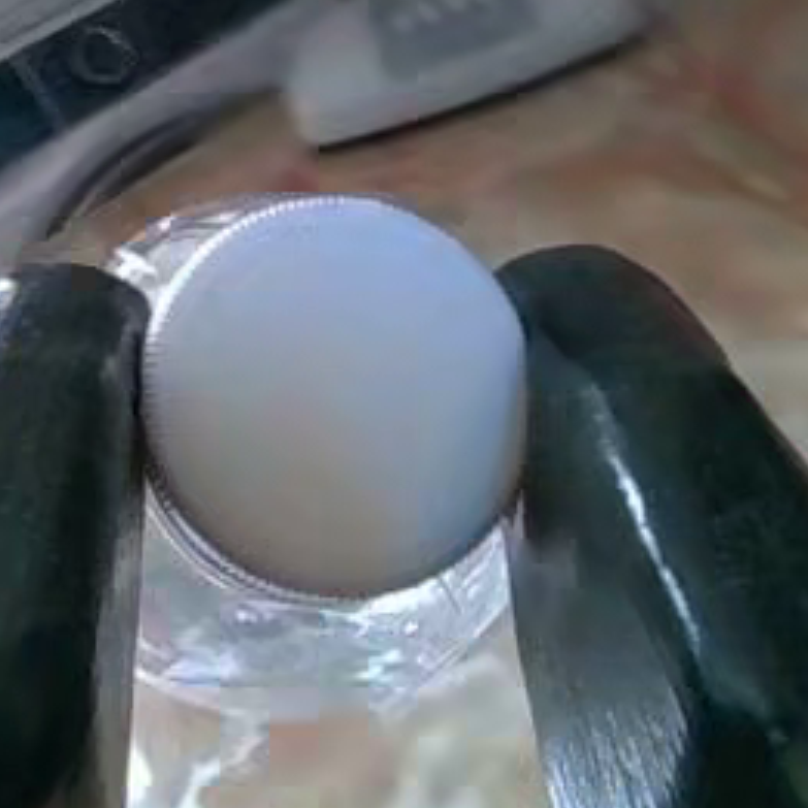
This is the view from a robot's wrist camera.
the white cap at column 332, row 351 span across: 2.6 cm
